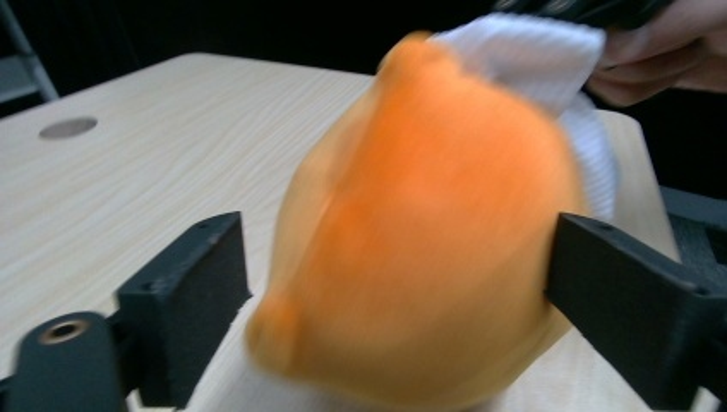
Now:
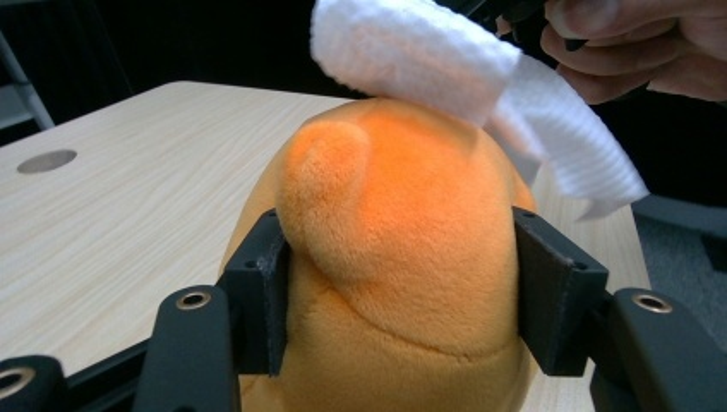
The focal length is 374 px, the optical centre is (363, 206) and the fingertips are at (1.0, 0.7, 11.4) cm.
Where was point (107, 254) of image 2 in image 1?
[136, 219]
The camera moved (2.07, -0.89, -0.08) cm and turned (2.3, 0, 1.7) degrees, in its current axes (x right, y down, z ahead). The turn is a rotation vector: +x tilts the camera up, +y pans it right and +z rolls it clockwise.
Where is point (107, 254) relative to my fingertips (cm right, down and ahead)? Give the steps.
In image 1: (136, 219)
Lens distortion: small
Corrected for the turn = (136, 219) rotated by (-2.3, 0, -1.7) degrees = (136, 241)
Parallax in x = 136 - 107 = 29 px
Pixels from centre = 136 - 363 = -227 px
Depth = (focal length * move right - pixels from centre * move ahead) / parallax = (374 * 2.07 - (-227) * (-0.08)) / 29 = (774.18 - 18.16) / 29 = 756.02 / 29 = 26.1 cm
Right of the camera: about -18.1 cm
Down from the camera: about 3.4 cm
From the fingertips = (right, down, depth) - fingertips = (-18.1, 3.4, 26.1) - (1.0, 0.7, 11.4) = (-19.1, 2.7, 14.7) cm
If I closed now, would that point be between the fingertips? no
